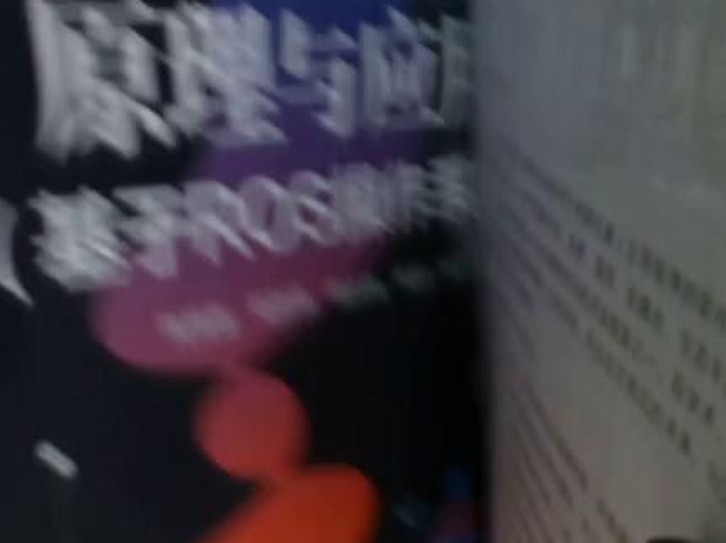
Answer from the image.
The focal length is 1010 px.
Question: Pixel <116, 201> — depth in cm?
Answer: 16

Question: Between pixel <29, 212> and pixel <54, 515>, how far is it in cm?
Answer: 5

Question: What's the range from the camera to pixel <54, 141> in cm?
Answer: 16

